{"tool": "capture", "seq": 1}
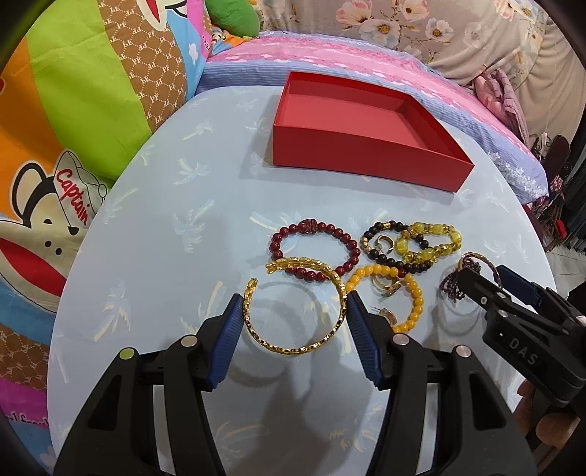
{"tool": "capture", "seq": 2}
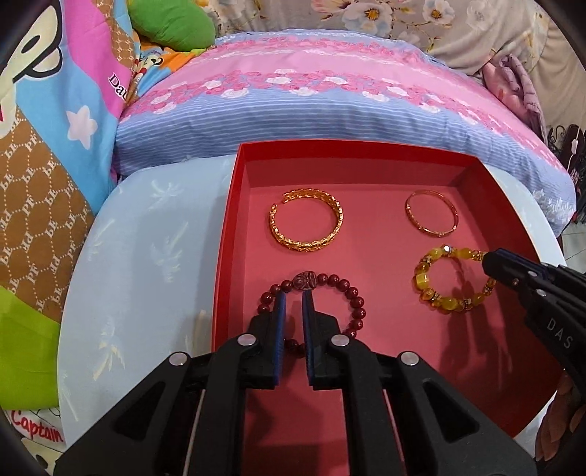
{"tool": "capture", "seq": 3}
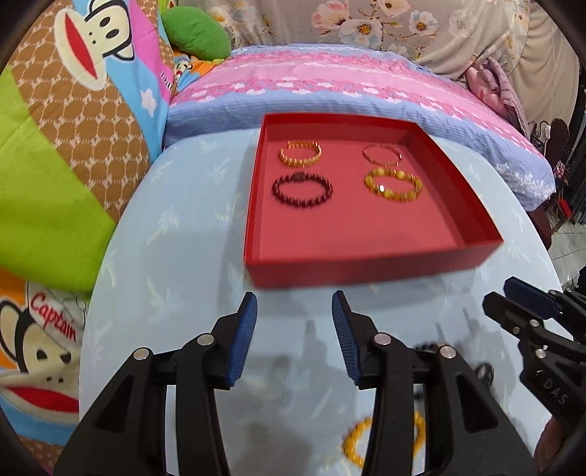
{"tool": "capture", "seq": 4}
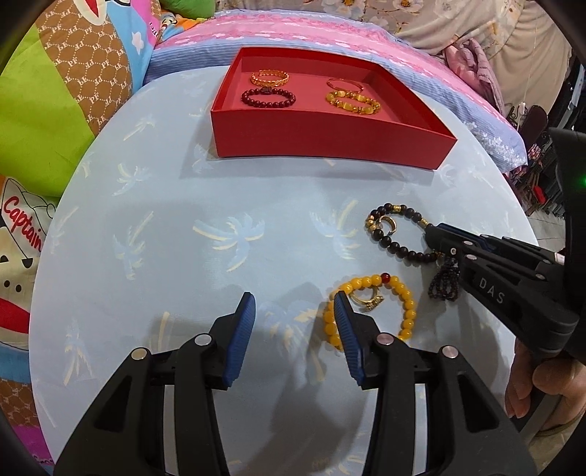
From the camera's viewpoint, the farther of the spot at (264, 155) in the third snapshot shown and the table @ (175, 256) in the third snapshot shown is the spot at (264, 155) in the third snapshot shown.
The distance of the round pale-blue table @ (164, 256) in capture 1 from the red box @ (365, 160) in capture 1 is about 21.3 centimetres.
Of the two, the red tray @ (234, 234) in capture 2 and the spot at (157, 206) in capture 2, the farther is the spot at (157, 206) in capture 2.
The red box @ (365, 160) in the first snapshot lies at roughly 21.8 centimetres from the camera.
